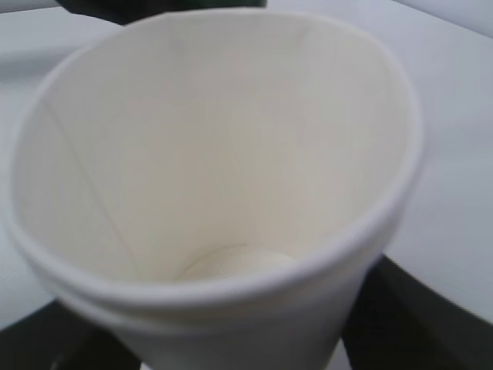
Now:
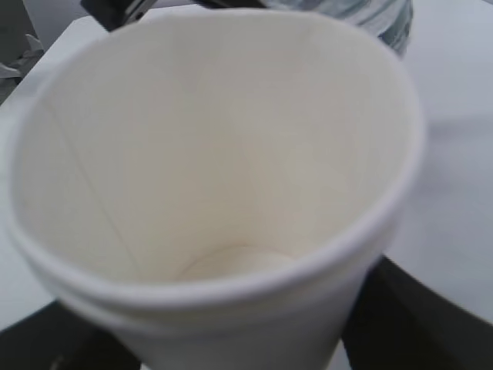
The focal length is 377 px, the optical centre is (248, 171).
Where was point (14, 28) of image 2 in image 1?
out of view
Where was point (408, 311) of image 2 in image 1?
on the gripper
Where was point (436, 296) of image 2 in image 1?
on the gripper
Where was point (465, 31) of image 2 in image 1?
[359, 18]
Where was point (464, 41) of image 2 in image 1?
[358, 25]
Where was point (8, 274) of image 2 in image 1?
out of view
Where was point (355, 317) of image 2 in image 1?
on the gripper
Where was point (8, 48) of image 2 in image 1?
out of view
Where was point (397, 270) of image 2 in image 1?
on the gripper
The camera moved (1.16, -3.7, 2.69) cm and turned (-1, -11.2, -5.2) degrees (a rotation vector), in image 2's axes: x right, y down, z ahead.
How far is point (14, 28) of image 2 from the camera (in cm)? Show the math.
Match in image 1: out of view, so can't triangulate
Depth ≈ 249.3 cm
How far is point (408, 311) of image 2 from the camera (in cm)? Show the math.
Match in image 1: it moves with the camera, so can't triangulate
Depth ≈ 7.3 cm
